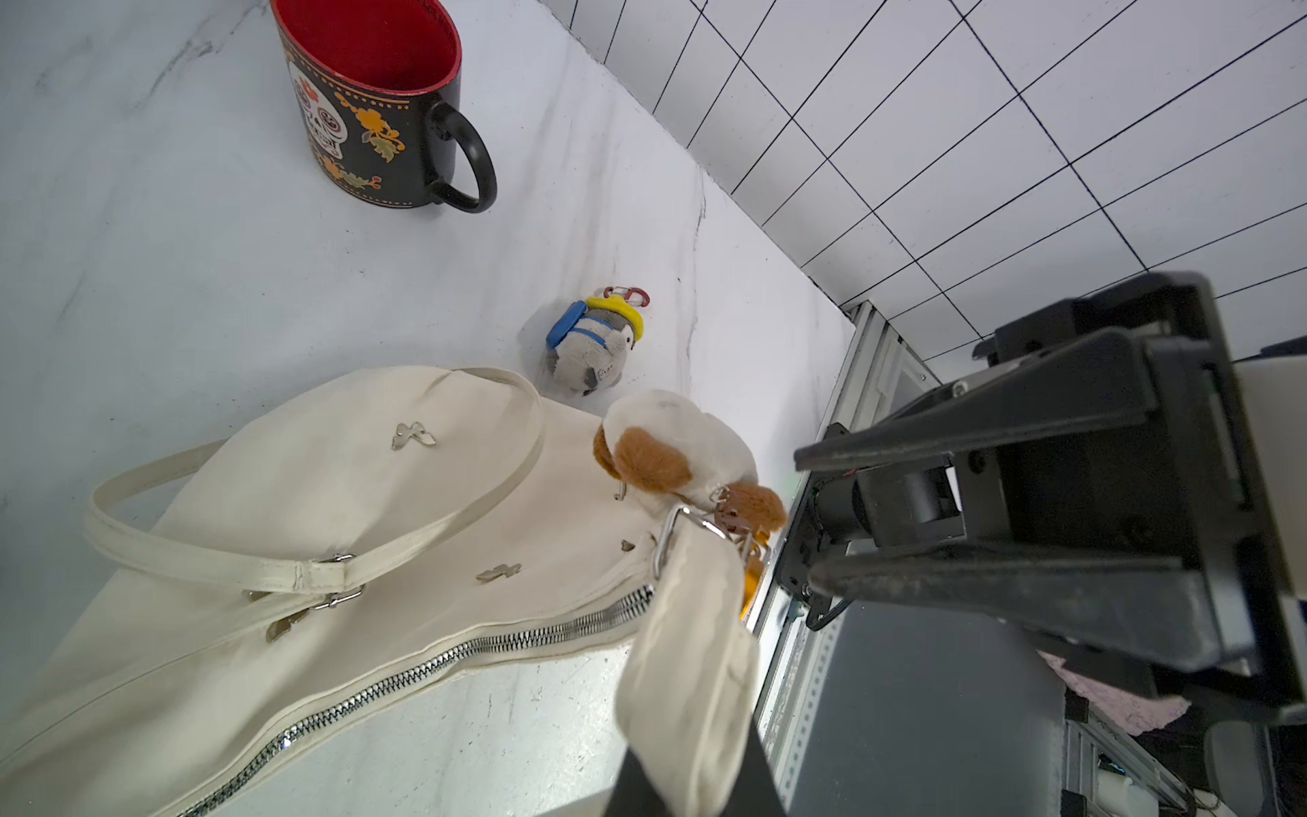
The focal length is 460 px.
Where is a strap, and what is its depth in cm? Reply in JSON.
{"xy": [156, 554], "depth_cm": 23.9}
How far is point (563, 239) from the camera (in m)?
0.440
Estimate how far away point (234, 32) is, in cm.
34.4
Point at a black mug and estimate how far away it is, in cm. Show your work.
Location: (374, 55)
Opposite edges: (305, 124), (459, 84)
Apparent size = √((459 − 305)² + (124 − 84)²) = 159 px
Actual size ≈ 10.7 cm
Depth = focal length × actual size / apparent size = 460 × 10.7 / 159 = 31.0 cm
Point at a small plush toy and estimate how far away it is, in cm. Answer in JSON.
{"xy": [592, 338], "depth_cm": 36.5}
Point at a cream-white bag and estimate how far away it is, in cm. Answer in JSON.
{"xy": [415, 469], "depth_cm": 31.2}
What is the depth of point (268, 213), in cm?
32.6
